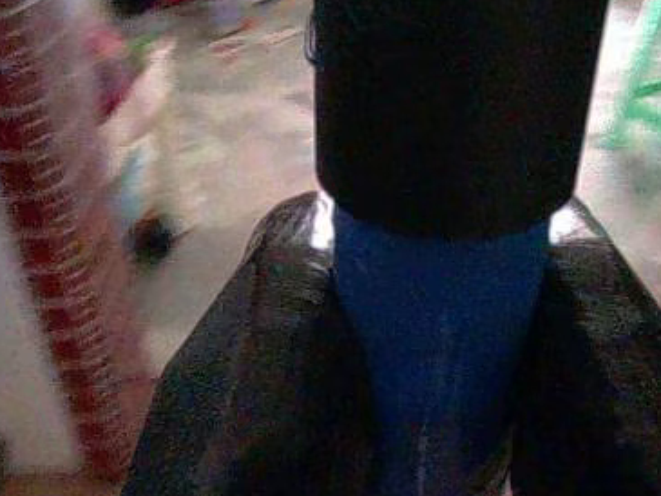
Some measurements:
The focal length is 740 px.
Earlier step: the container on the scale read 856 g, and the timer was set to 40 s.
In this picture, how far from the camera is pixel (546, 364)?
0.072 m

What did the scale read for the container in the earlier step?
856 g

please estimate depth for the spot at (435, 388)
0.072 m

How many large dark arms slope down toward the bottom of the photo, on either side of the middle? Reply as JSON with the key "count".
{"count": 2}

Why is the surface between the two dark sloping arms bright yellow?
It isn't yellow; the surface between the dark arms is blue.

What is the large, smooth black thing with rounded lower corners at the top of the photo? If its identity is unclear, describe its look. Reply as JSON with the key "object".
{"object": "unclear; a smooth black block or cylinder-like shape"}

